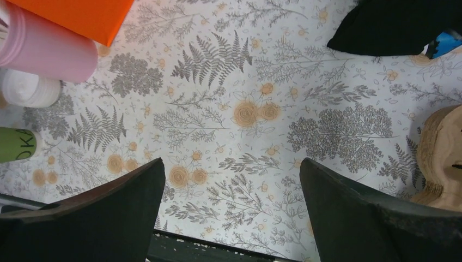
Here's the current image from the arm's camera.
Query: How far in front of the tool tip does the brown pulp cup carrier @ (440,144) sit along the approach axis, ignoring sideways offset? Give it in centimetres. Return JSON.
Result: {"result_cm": 8.2}
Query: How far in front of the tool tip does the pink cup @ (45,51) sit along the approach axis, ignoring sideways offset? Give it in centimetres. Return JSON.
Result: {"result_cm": 28.6}
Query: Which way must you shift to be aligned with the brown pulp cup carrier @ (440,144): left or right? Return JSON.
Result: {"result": "right"}
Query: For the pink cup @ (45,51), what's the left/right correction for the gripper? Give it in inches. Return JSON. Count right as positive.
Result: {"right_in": -12.8}
